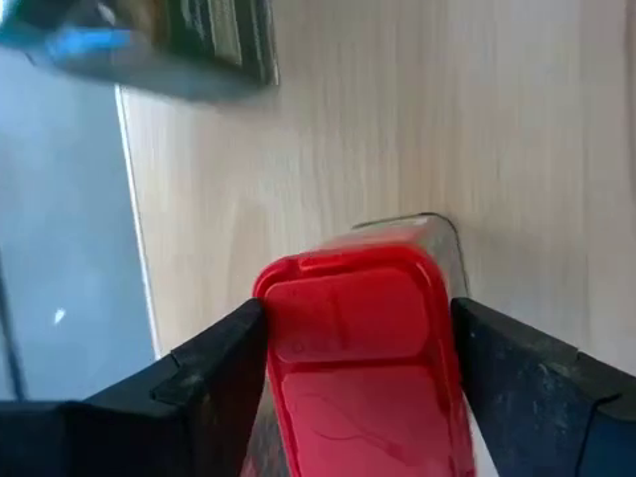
- For my depth test, please say which of the red tin at (x=361, y=337) and the spot at pixel (x=584, y=220) is the farther object.
- the spot at pixel (x=584, y=220)
- Depth of the spot at pixel (x=451, y=255) from the viewer? Roughly is fine.
- 15 centimetres
- distance camera the spot at pixel (x=376, y=31)
Roughly is fine.
- 16 centimetres
- Looking at this photo, what's the depth of the spot at pixel (x=330, y=89)? Roughly is fine.
- 17 centimetres
- How far is the spot at pixel (x=138, y=62) from me, looking through this camera? Roughly is fine.
- 13 centimetres
- Checking: how far is the spot at pixel (x=289, y=306) from my camera right now? Roughly is fine.
- 10 centimetres
